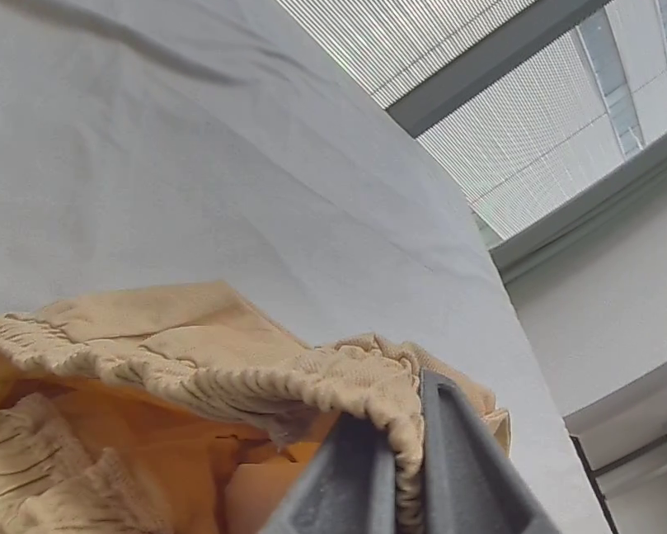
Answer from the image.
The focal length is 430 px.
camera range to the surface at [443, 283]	90 centimeters
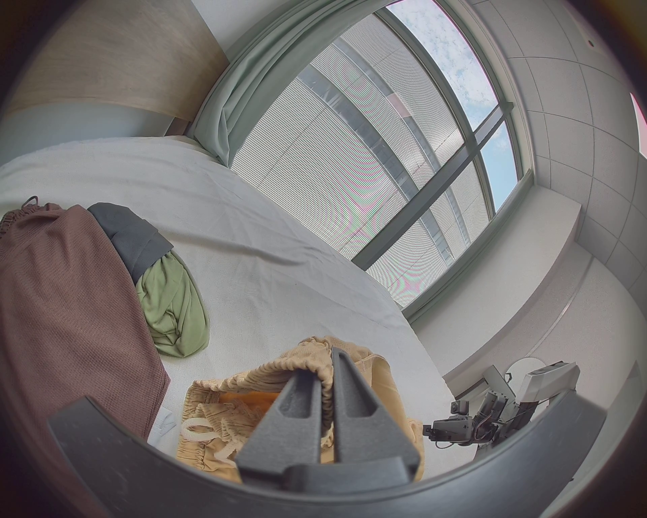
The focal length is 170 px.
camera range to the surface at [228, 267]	35 centimeters
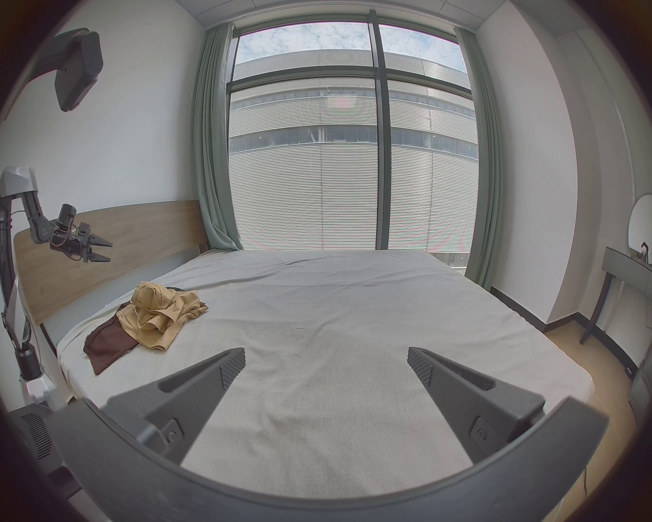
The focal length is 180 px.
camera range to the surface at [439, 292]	70 centimeters
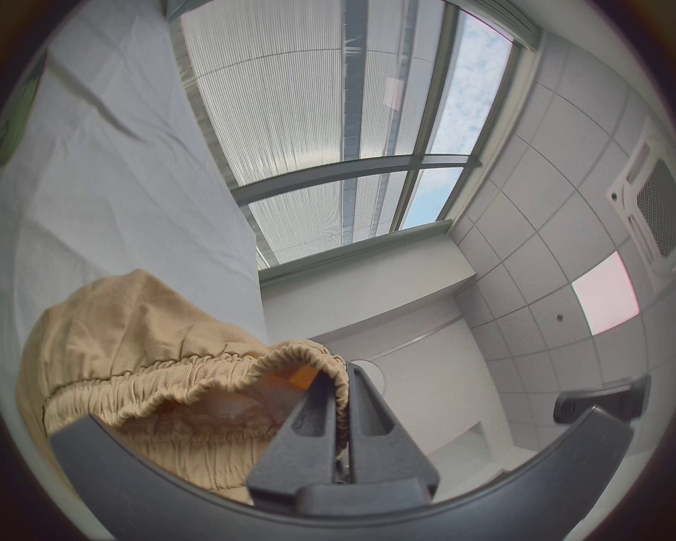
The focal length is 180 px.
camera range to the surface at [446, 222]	244 centimeters
